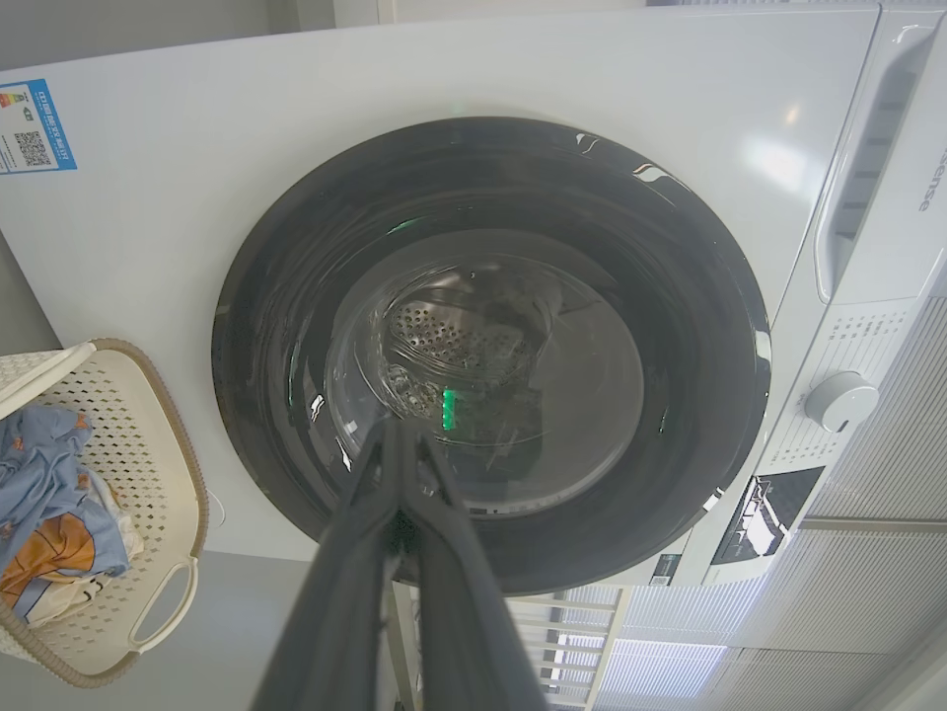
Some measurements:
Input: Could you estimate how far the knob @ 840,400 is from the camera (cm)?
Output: 39.2 cm.
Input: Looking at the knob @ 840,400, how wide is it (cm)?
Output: 5.0 cm.
